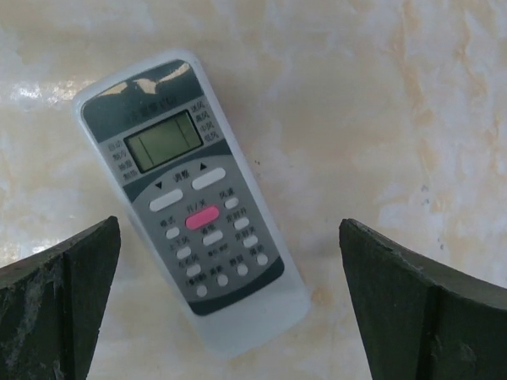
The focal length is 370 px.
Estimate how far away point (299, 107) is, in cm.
16.7
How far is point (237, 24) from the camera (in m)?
0.155
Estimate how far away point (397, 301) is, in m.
0.097
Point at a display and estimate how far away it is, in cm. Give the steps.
Position in the image: (170, 138)
Edges: (132, 156), (194, 127)
Apparent size = sqrt((194 - 132)^2 + (156 - 127)^2) = 68 px
Real size: about 2.6 cm
Depth = focal length * real size / apparent size = 370 * 2.6 / 68 = 14.1 cm
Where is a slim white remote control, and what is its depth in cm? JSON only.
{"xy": [149, 113], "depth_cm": 14.0}
